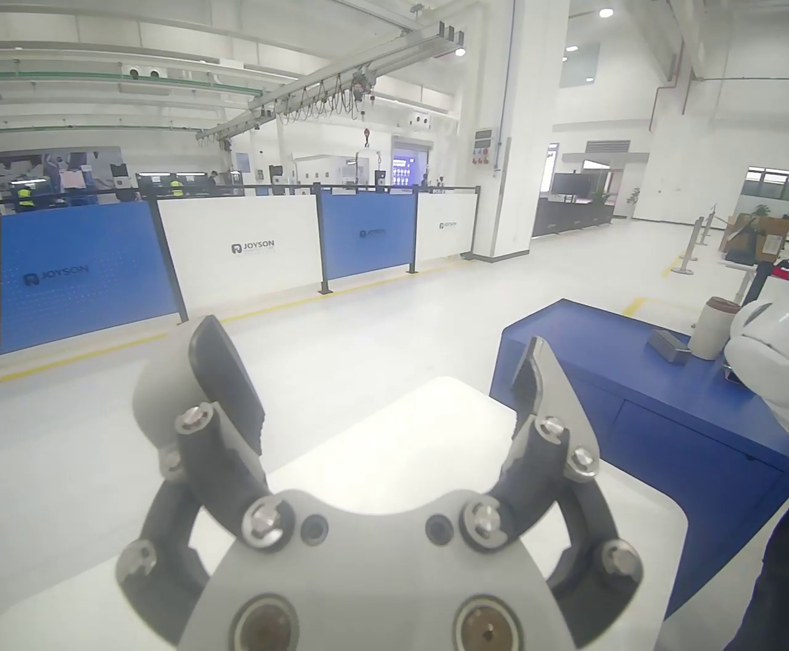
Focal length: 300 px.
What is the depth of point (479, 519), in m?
0.057
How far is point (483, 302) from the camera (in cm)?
308.9
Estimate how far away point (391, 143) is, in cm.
546.8
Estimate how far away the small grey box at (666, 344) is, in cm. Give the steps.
Physical size ≈ 10.5 cm
Opposite edges: (651, 333), (686, 360)
Apparent size = √((686 - 651)² + (360 - 333)²) = 44 px
Depth = focal length · physical size / apparent size = 300 · 10.5 / 44 = 71.6 cm
